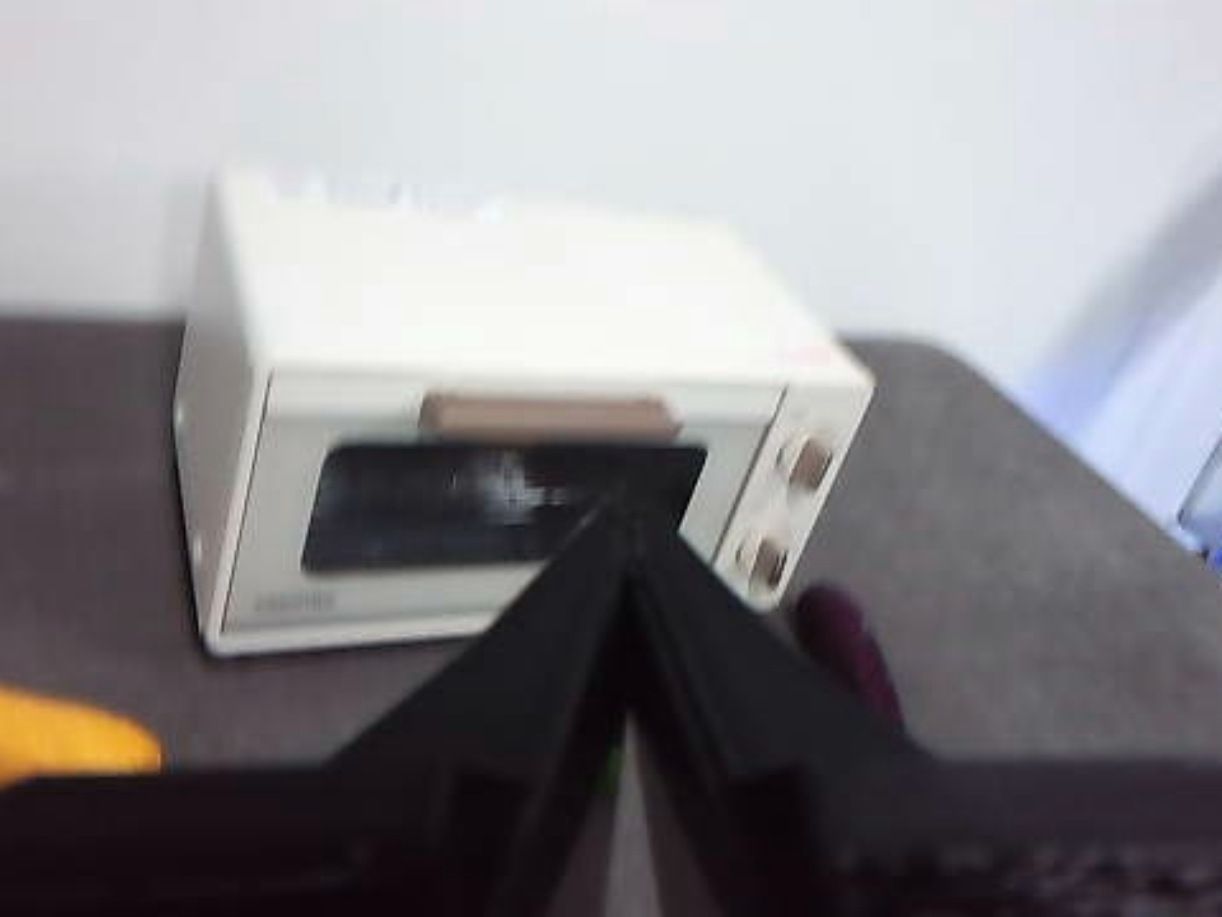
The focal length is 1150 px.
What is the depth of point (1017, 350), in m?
1.40
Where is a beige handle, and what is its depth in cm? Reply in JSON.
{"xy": [479, 419], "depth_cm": 55.9}
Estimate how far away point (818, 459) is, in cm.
69.0
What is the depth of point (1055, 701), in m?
0.80
